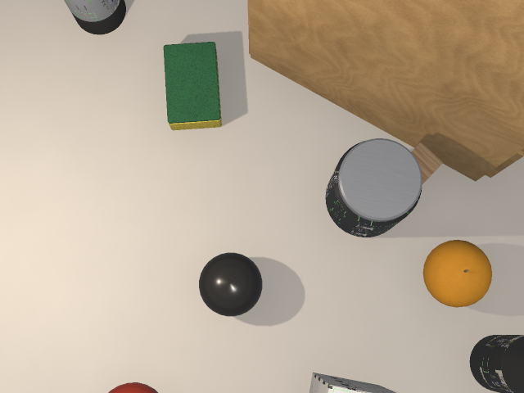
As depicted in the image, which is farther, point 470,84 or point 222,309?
point 222,309

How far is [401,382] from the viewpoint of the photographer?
0.88 meters

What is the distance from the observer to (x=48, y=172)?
0.91 metres

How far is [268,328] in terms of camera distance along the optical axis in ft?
2.90

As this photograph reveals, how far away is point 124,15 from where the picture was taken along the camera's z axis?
0.94 m

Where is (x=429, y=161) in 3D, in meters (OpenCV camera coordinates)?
(0.180, -0.037, 0.881)

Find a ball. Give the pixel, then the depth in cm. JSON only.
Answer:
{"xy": [230, 284], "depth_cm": 82.4}

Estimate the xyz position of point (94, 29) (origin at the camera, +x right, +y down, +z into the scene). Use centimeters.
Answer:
(-18.8, -18.8, 91.9)

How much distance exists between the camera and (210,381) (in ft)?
2.87

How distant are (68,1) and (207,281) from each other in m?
0.33

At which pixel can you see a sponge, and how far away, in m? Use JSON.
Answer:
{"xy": [192, 86], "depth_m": 0.888}

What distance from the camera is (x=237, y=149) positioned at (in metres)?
0.92

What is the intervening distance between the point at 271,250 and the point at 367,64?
0.24 meters

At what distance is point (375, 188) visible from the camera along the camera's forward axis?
2.571 feet

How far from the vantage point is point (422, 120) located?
32.34 inches

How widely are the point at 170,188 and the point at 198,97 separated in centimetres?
10.7

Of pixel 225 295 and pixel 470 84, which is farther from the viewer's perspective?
pixel 225 295

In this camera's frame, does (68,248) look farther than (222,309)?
Yes

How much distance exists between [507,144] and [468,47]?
0.17 metres
